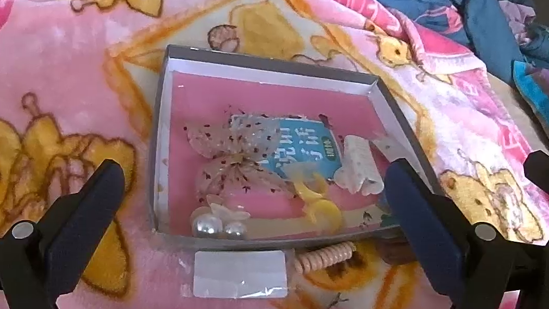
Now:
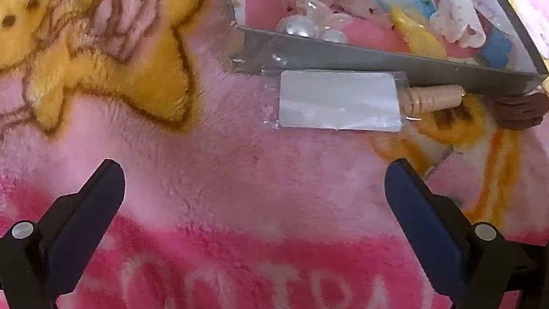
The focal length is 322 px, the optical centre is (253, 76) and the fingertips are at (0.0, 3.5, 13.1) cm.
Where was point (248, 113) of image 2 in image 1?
[172, 286]
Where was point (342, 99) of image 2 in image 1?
[243, 275]
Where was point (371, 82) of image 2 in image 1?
[265, 260]
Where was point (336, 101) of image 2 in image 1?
[237, 276]
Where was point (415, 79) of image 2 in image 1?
[307, 247]
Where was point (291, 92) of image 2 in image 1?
[203, 270]
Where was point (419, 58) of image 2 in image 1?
[304, 239]
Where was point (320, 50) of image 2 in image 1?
[223, 243]
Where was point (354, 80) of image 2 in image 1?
[252, 259]
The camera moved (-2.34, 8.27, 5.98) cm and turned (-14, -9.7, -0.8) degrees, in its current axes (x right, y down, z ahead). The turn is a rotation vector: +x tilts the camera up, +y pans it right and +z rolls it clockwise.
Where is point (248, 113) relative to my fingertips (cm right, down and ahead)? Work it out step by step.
Same point in image 1: (172, 286)
Lens distortion: too large to triangulate
Depth ≈ 18.3 cm
Right of the camera = (x - centre x) * depth / focal length = (248 - 253) * 18.3 / 322 = -0.3 cm
Down from the camera = (y - centre y) * depth / focal length = (113 - 76) * 18.3 / 322 = 2.1 cm
Offset = (right, down, depth) - fingertips = (-0.3, 2.1, 18.3) - (0.0, 3.5, 13.1) = (-0.3, -1.4, 5.2) cm
Between the fingers? no
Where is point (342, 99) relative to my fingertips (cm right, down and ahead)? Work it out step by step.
Same point in image 1: (243, 275)
Lens distortion: too large to triangulate
Depth ≈ 17.5 cm
Right of the camera ≈ 5.0 cm
Down from the camera ≈ 1.3 cm
Offset = (right, down, depth) - fingertips = (5.0, 1.3, 17.5) - (0.0, 3.5, 13.1) = (5.0, -2.2, 4.4) cm
Between the fingers? no
